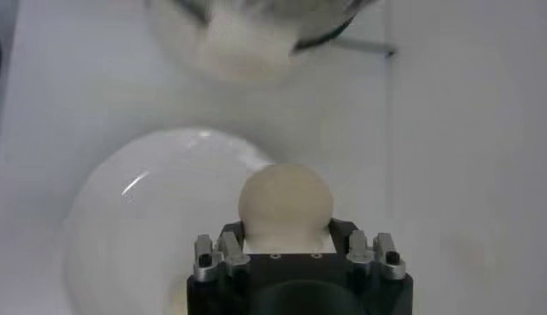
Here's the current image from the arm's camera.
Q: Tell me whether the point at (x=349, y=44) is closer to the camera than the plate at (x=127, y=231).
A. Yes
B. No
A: B.
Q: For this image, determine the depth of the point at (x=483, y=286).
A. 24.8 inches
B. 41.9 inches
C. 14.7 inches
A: C.
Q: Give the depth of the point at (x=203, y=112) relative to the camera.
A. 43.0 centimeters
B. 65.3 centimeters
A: A.
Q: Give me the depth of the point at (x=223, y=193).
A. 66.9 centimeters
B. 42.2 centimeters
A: B.
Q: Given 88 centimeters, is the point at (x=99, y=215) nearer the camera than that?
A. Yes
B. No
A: A.
